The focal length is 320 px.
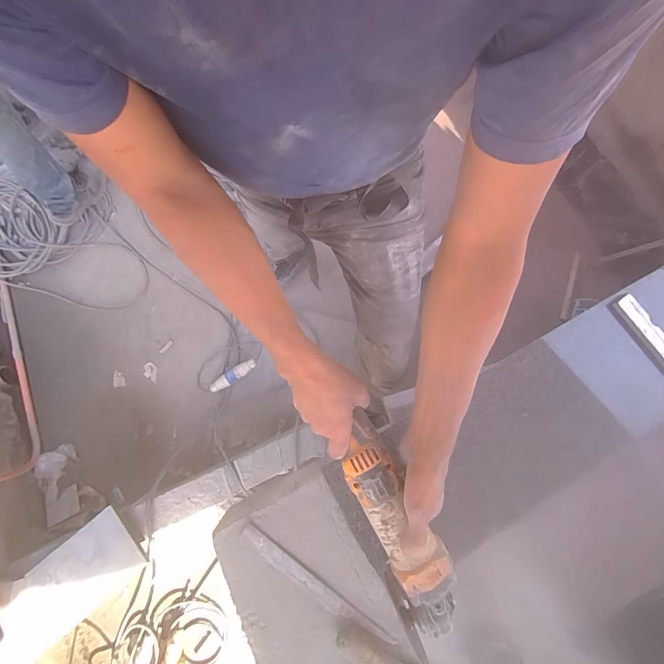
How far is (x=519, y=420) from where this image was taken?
53.8 centimetres

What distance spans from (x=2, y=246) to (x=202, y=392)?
3.513 ft

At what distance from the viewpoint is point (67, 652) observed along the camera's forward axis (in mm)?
983

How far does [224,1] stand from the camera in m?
0.169

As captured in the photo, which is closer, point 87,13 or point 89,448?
point 87,13

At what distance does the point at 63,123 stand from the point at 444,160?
24.52 inches

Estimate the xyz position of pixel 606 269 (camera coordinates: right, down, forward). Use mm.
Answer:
(1252, -284, 1456)

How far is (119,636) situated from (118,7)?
162.7cm

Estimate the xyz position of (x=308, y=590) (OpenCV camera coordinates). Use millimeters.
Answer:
(-36, 393, 484)

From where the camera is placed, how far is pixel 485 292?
0.309 m

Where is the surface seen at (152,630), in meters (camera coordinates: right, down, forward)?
(-0.603, 1.001, 1.068)

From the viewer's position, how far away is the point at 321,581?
488 mm

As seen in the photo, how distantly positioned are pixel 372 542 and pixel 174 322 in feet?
3.857

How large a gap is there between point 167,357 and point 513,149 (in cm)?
136.2

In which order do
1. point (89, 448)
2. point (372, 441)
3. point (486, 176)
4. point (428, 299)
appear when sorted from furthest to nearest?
point (89, 448) → point (372, 441) → point (428, 299) → point (486, 176)

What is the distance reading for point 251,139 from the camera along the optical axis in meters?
0.333

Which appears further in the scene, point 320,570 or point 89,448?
point 89,448

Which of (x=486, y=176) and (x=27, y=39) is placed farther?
(x=486, y=176)

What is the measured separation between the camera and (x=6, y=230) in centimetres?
136.6

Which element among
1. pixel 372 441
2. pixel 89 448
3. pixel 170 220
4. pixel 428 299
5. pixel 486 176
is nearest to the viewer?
pixel 486 176

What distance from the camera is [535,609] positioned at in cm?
49.0

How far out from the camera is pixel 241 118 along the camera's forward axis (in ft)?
0.986

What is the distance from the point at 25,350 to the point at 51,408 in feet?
0.889
